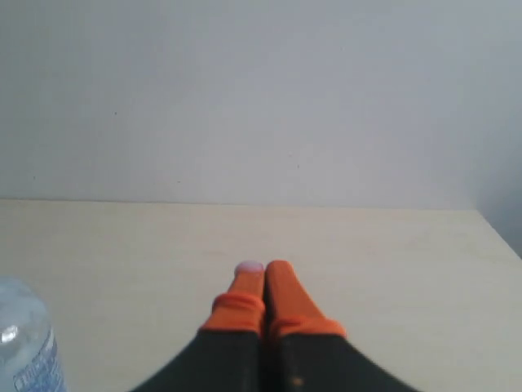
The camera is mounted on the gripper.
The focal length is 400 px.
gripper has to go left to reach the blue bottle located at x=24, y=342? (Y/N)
Y
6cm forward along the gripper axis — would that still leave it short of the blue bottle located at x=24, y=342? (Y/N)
Y
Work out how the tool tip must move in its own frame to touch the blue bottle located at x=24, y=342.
left by 15.8cm, down by 12.3cm and forward by 11.7cm
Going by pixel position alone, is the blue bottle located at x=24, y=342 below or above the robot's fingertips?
below
